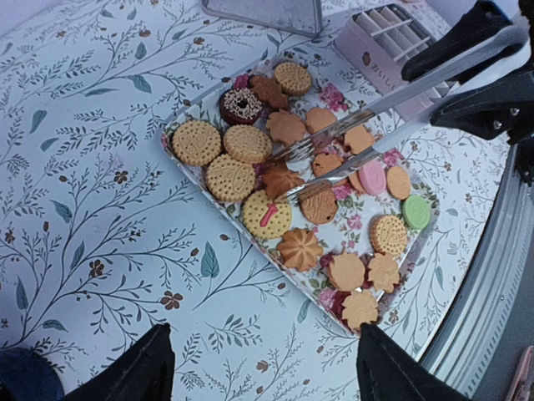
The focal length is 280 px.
Question: is the gripper right of the tray located at (349, 227)
Return a boolean.
Answer: False

Question: How far is the tray located at (349, 227) beyond where the jaws currently end, along the gripper axis? Answer in cm.
Answer: Approximately 19 cm.

